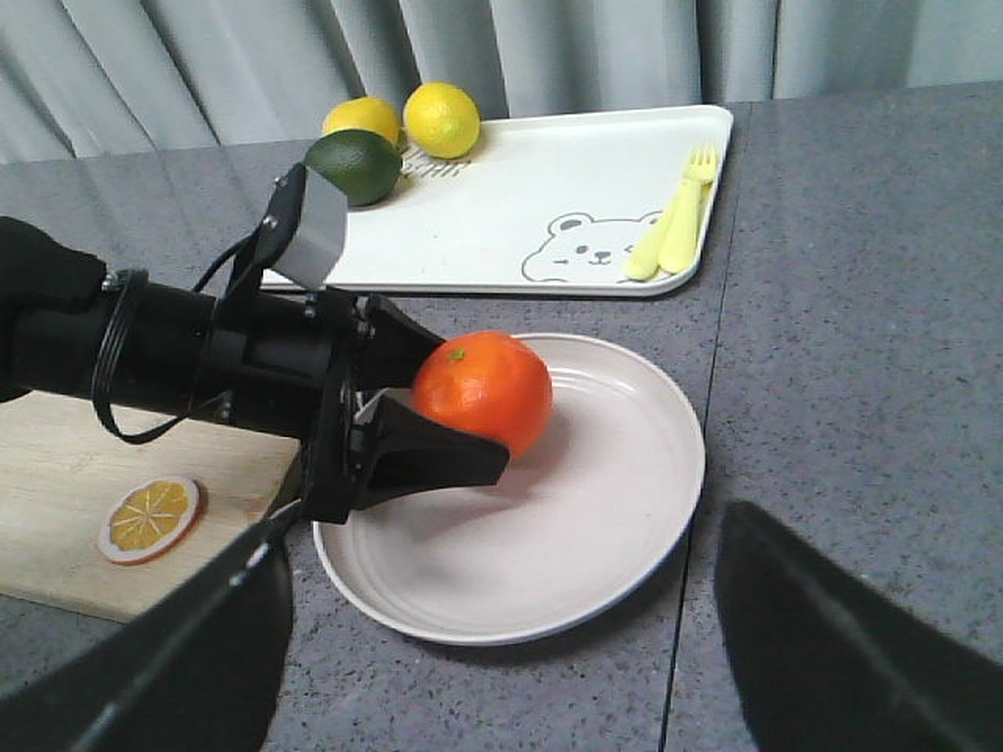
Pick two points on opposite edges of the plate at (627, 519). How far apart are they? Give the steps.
Physical span: about 18.3 cm
Edge pixels: (395, 631), (669, 378)
Span in the image = sqrt((669 - 395)^2 + (631 - 378)^2) = 373 px
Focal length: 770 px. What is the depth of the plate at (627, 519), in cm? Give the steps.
Depth = focal length * physical span / span in the image = 770 * 18.3 / 373 = 37.8 cm
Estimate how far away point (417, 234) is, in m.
0.631
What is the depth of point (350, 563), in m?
0.366
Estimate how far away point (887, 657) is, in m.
0.073
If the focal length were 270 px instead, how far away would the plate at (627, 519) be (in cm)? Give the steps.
Depth = focal length * physical span / span in the image = 270 * 18.3 / 373 = 13.2 cm
